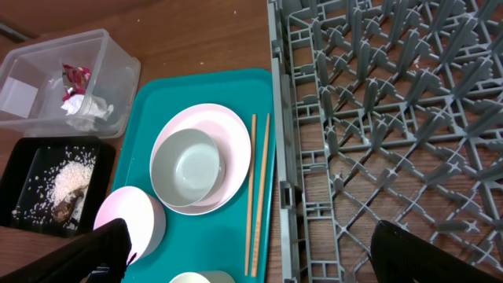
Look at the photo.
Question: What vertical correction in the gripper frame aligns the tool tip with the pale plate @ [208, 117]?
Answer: 76 millimeters down

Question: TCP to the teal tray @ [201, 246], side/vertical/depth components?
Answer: 74 millimeters to the left, 236 millimeters down, 212 millimeters forward

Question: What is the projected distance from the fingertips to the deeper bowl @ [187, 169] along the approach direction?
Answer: 297 millimeters

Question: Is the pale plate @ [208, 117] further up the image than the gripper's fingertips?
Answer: yes

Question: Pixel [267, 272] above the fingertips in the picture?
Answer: no

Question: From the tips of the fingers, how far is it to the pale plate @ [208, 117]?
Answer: 360 millimeters

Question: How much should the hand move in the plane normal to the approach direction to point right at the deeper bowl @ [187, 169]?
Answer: 106 millimeters to the left, 151 millimeters down

